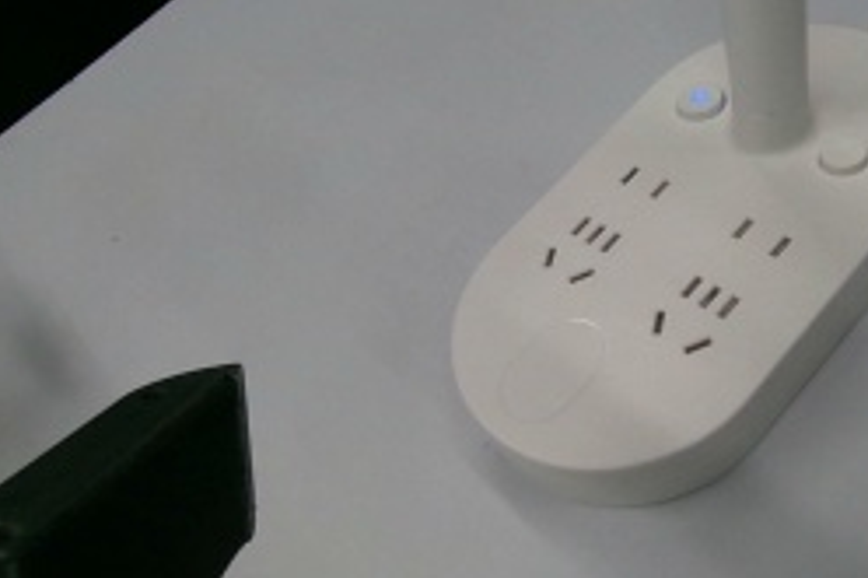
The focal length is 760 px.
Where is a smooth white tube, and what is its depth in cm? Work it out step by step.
Pixel: (778, 82)
Edges: (726, 32), (806, 29)
Span in pixels = sqrt((806 - 726)^2 + (32 - 29)^2) = 80 px
Physical span: about 2.1 cm
Depth = focal length * physical span / span in pixels = 760 * 2.1 / 80 = 19.9 cm
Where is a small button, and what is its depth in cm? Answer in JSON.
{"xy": [701, 99], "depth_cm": 25.0}
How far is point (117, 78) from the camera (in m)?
0.459
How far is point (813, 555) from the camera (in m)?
0.197
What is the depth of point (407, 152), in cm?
33.5
